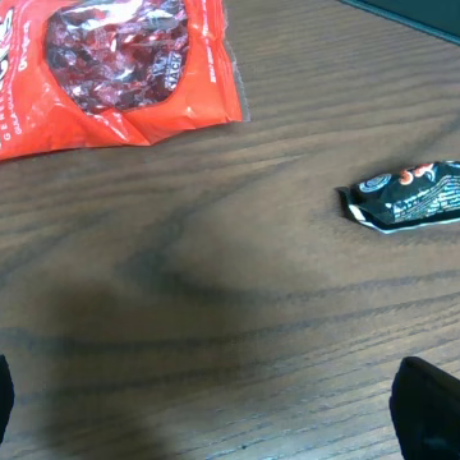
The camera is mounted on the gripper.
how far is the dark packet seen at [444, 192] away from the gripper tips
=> From the fingertips, the distance to the dark packet seen at [444, 192] comes to 163 millimetres.
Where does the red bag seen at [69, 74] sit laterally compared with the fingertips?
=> The off-center distance of the red bag seen at [69, 74] from the gripper centerline is 62 millimetres left.
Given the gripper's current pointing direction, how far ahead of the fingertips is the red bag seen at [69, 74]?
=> The red bag seen at [69, 74] lies ahead of the gripper tips, along the gripper axis, by 143 millimetres.
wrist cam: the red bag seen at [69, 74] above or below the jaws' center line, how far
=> To line the gripper up with the red bag seen at [69, 74] in its own frame, it must move 52 millimetres up.
